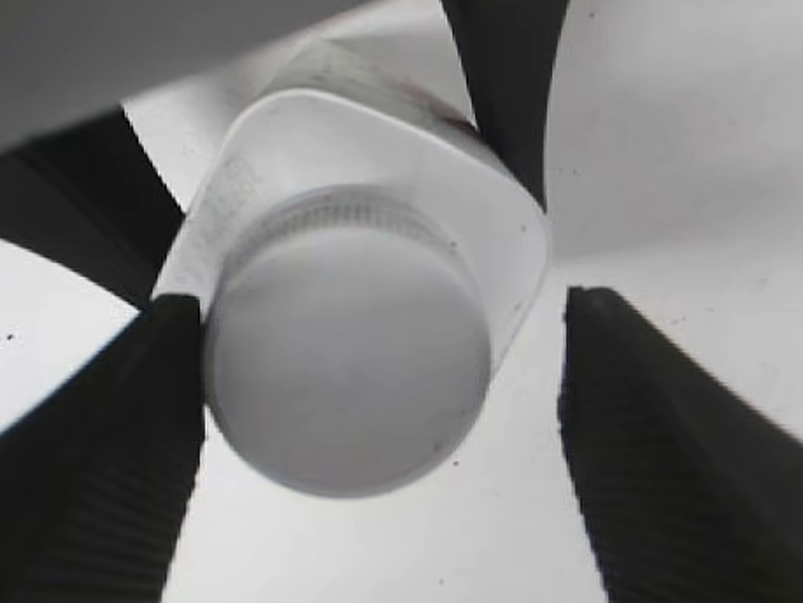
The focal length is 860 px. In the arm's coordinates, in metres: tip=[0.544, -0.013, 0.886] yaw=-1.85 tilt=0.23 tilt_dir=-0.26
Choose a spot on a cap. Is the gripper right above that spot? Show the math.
Cap: at (348, 340)
Going straight down, the gripper lands at: (386, 357)
Gap right in the image ≈ -0.005 m
Gap up in the image ≈ 0.005 m
Image right, in the arm's axes = (cos(yaw), sin(yaw)) = (cos(-1.85), sin(-1.85)) = (-0.276, -0.961)
Image up, in the arm's axes = (-sin(yaw), cos(yaw)) = (0.961, -0.276)
Move = gap right × image right + gap up × image up = -0.005 × (-0.276, -0.961) + 0.005 × (0.961, -0.276) = (0.006, 0.003) m
Target = tip + move = (0.544, -0.013) + (0.006, 0.003) = (0.550, -0.010) m
Length of the move = √(0.006² + 0.003²) = 0.007 m
Lined up (within 0.02 m)? 0.007 < 0.02, so yes
